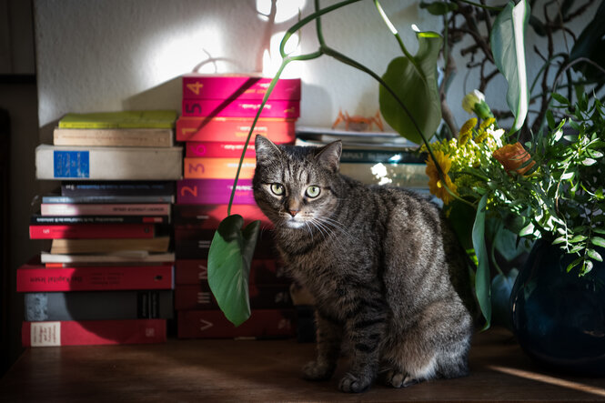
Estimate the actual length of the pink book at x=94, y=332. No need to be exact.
21 cm.
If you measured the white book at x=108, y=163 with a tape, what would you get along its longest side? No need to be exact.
21 cm, roughly.
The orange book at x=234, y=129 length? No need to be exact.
18 cm or so.
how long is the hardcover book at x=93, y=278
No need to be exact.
Around 23 cm long.
